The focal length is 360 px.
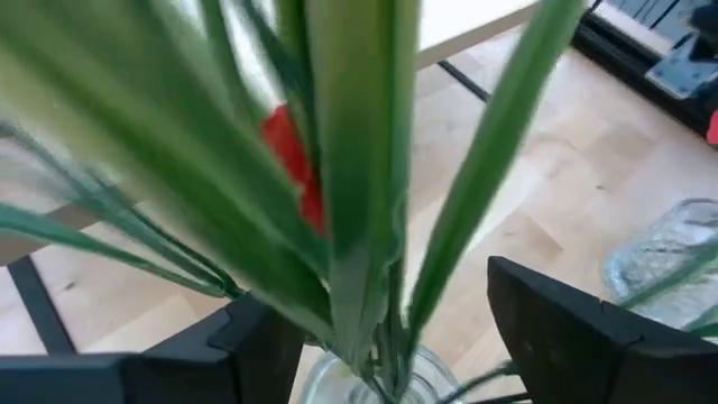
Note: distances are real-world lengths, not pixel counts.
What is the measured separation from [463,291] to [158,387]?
9.42 inches

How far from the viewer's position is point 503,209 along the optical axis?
0.994ft

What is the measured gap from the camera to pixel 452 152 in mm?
326

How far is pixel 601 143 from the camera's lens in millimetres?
375

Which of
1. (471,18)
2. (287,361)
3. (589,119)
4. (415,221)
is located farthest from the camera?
(589,119)

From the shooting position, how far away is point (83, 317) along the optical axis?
20.3 centimetres

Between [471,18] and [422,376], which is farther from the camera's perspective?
[422,376]

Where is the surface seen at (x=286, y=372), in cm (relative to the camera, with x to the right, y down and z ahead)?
(-1.8, 3.9, 8.4)

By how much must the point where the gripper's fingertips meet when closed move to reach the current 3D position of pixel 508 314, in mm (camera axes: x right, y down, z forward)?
(27, 9, -17)

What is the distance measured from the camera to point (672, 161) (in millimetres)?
383

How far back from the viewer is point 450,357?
231mm

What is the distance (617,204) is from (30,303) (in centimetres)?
44.4

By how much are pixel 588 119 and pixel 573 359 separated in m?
0.402

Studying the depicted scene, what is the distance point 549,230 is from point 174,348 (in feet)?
1.004

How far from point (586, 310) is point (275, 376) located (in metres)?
0.065

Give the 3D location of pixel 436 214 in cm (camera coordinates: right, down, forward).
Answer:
(5.9, 0.7, 28.7)

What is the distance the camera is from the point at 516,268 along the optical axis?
0.094 meters

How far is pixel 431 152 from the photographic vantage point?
0.321 meters

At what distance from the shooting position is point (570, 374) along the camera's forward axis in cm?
7.0

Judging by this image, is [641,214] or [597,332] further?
[641,214]

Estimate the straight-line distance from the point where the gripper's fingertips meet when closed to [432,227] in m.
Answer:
0.176

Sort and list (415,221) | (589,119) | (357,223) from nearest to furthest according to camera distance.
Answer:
1. (357,223)
2. (415,221)
3. (589,119)

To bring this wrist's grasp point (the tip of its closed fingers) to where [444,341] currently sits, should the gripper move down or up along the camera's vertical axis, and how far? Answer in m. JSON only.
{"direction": "down", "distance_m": 0.069}

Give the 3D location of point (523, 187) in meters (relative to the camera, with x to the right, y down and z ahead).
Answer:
(0.143, -0.016, 0.320)

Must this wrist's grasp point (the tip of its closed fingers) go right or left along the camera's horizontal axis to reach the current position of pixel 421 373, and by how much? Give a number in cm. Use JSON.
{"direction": "right", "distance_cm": 2.6}

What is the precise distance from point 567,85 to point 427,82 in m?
0.176

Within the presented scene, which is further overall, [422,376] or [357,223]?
[422,376]
